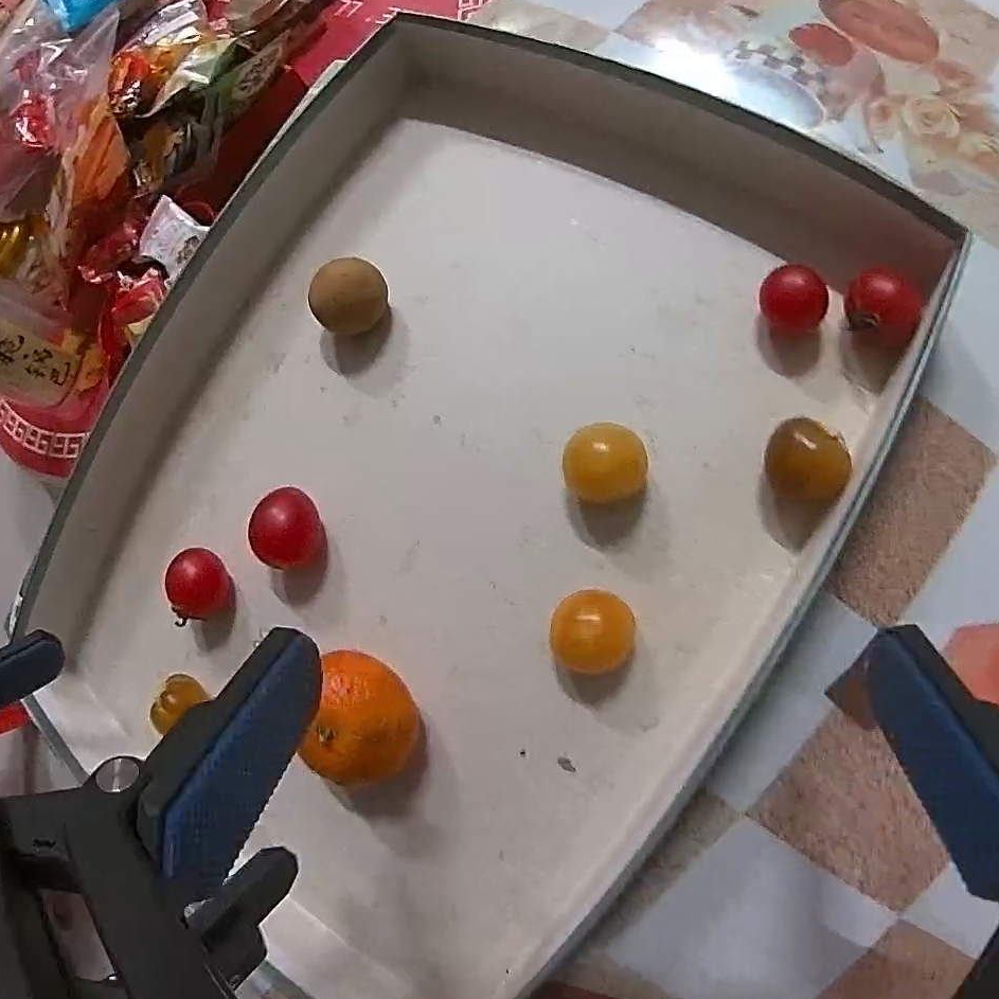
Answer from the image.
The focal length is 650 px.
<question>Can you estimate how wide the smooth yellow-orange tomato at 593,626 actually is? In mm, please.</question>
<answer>21</answer>
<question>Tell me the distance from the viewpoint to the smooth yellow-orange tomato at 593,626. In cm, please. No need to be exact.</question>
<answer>16</answer>
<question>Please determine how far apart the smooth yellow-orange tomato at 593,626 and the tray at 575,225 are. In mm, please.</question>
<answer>122</answer>
